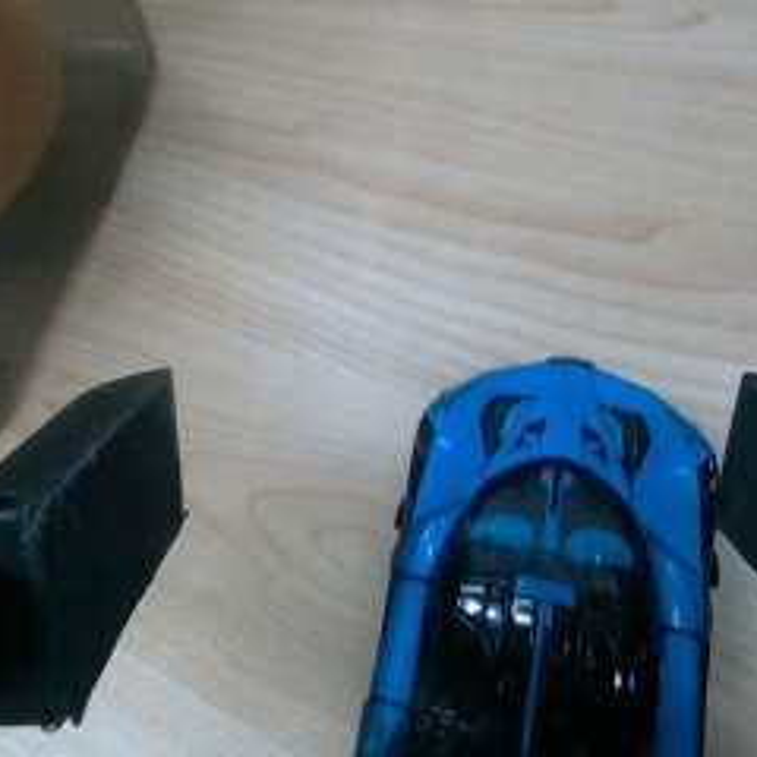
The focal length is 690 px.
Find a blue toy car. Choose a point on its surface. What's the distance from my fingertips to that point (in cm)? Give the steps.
Where the fingertips would meet: at (434, 417), depth ≈ 11.2 cm
Blue toy car: at (550, 569), depth ≈ 13.6 cm
Forward = object depth − fingertip depth = 13.6 − 11.2 = 2.4 cm
Right of the fingertips ≈ 2.5 cm
Down from the fingertips ≈ 3.2 cm
Straight-line distance = √(forward² + right² + down²) = √(2.4² + 2.5² + 3.2²) = 4.7 cm
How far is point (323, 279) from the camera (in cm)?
21.8
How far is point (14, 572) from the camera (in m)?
0.06
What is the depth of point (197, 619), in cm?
17.3
